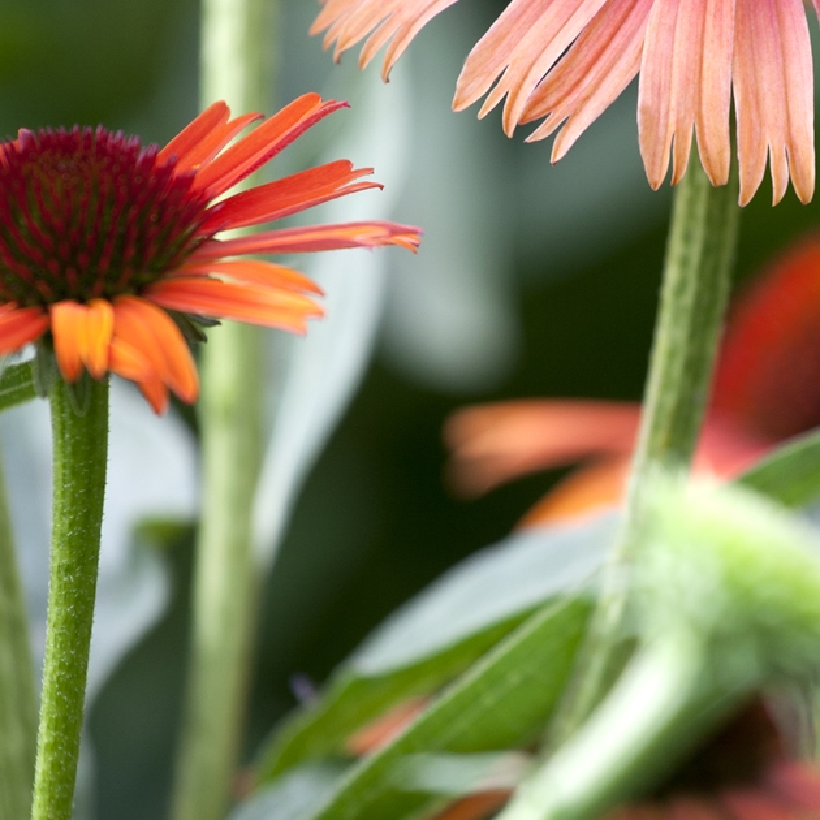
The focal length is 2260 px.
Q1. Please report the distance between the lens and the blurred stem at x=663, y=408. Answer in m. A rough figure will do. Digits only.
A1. 0.21

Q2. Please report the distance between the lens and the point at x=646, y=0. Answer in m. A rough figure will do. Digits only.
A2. 0.20

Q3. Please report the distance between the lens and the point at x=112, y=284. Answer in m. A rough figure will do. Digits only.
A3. 0.18

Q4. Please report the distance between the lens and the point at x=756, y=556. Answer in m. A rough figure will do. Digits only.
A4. 0.18

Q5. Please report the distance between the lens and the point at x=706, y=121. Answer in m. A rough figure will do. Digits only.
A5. 0.19

